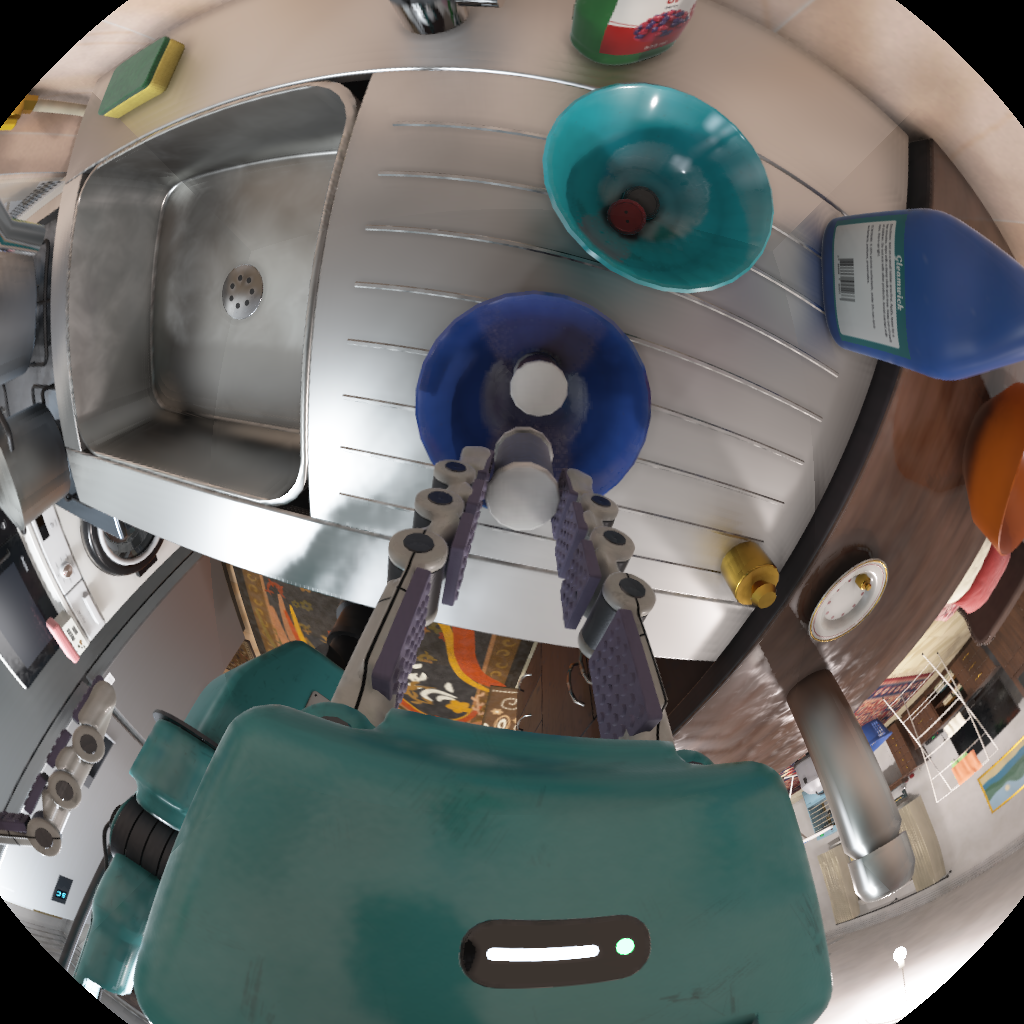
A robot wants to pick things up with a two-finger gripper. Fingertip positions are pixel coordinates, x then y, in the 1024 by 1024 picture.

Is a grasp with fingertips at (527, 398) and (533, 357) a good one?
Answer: No

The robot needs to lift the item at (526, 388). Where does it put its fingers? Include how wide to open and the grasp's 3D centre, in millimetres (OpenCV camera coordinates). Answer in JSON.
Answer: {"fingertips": [[495, 385], [580, 374]], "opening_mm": 50, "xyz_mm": [15, -77, 216]}

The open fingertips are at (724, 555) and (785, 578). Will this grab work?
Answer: Yes

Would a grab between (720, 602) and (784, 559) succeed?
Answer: Yes

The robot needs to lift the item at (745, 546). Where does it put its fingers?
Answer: [[720, 596], [779, 551]]

